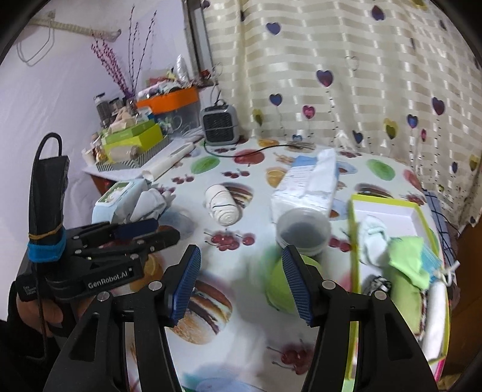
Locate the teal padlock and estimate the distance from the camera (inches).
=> Not in the image.
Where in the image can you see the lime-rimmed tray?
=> (354, 241)
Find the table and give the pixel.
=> (229, 356)
